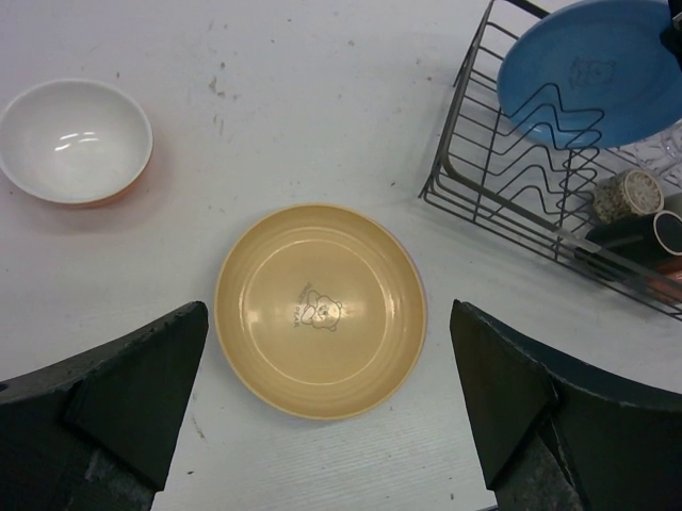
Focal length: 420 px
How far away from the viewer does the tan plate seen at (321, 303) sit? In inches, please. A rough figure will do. about 16 in
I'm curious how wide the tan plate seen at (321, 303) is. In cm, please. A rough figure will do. about 20 cm
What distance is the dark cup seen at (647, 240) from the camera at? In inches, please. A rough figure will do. about 17 in
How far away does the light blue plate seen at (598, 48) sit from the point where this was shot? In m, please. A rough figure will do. about 0.42 m
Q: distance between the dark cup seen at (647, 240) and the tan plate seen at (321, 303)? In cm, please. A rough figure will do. about 34 cm
